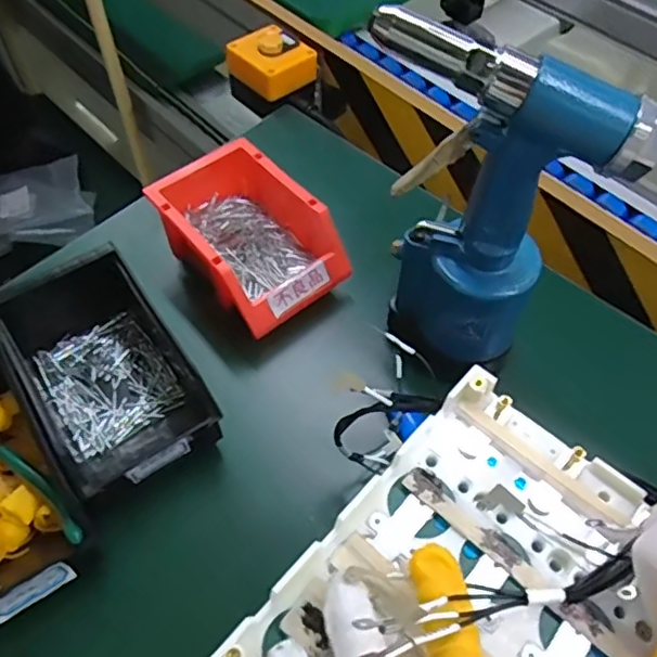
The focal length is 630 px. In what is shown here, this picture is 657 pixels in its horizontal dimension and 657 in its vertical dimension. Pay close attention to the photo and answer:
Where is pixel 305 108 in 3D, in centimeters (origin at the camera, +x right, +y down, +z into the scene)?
(-2.7, -25.8, 74.0)

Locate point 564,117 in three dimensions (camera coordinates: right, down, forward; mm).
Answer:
(123, -110, 329)

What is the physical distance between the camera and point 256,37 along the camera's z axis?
28.54 inches

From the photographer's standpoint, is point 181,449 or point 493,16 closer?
point 181,449

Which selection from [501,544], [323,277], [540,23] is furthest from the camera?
[540,23]

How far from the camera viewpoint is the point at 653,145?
1.059ft

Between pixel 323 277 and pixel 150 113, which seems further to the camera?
pixel 150 113

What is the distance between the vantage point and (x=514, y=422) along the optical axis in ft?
1.080

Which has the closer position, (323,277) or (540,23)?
(323,277)

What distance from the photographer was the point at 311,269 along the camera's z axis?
532mm

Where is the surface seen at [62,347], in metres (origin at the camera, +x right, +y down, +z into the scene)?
(-0.220, 0.016, 0.520)

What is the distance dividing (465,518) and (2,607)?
11.46 inches

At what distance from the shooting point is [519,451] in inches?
12.64

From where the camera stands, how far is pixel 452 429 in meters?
0.329

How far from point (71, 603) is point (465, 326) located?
0.328 metres

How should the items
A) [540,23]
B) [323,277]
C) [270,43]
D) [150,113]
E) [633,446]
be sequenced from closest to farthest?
1. [323,277]
2. [633,446]
3. [270,43]
4. [540,23]
5. [150,113]

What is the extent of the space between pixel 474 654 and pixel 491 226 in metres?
0.258

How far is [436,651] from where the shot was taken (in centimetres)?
23.3

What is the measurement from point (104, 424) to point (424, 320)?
0.855 ft

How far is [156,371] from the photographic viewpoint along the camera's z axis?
0.515m

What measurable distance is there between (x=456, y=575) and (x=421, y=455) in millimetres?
72

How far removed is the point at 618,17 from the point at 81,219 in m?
1.154

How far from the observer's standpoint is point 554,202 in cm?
60.4
